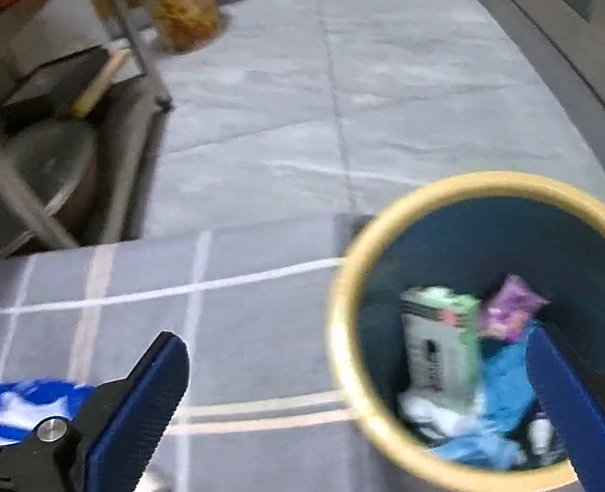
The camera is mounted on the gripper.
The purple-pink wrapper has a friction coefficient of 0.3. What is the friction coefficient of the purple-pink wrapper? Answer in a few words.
0.3
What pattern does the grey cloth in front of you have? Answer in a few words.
Plaid, with pale crossing stripes
From the camera, how far is the green box at pixel (439, 336) in cm?
The distance between the lens and the green box at pixel (439, 336) is 40.5 cm.
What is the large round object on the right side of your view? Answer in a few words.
A trash bin
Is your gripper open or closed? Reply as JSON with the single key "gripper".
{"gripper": "open"}
